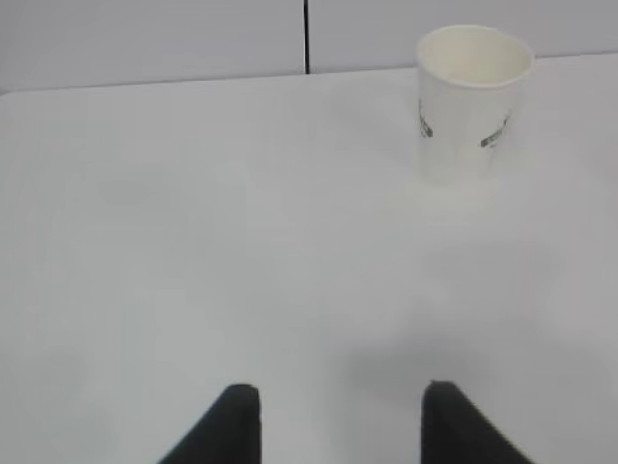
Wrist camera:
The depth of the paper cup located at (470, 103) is 42.2cm.
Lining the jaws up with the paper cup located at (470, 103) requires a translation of 8.5cm right and 2.5cm up.
